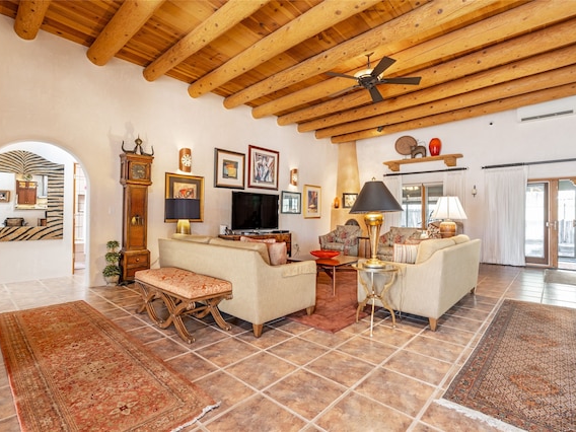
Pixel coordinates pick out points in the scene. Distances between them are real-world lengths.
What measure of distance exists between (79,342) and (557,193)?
8476 mm

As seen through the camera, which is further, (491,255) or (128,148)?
(491,255)

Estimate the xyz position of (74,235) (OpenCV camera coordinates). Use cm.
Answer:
(-391, 36, 557)

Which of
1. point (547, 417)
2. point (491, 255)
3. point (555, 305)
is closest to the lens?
point (547, 417)

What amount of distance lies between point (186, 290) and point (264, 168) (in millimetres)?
4639

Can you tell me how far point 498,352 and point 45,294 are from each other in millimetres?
5268

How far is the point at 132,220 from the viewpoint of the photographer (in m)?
4.66

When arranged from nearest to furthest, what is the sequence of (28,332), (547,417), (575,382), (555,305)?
1. (547,417)
2. (575,382)
3. (28,332)
4. (555,305)

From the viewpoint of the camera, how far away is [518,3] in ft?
10.8

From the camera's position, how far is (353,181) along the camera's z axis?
8.86 m

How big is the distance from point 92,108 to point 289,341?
4393mm

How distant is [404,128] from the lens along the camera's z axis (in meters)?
7.40

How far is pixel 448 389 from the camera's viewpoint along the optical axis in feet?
6.16

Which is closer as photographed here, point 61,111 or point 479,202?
point 61,111

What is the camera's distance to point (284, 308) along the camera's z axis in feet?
9.79

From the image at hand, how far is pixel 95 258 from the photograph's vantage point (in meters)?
4.56

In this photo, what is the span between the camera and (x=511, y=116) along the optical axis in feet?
21.9

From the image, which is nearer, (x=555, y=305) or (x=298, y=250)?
(x=555, y=305)

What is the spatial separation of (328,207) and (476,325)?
19.2 ft

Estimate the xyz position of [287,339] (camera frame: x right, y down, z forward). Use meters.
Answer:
(0.00, 1.10, 2.69)

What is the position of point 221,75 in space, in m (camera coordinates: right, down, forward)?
(-1.05, -2.22, 4.77)

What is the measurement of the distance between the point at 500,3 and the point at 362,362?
4.04 m

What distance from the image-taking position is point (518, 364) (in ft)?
7.26
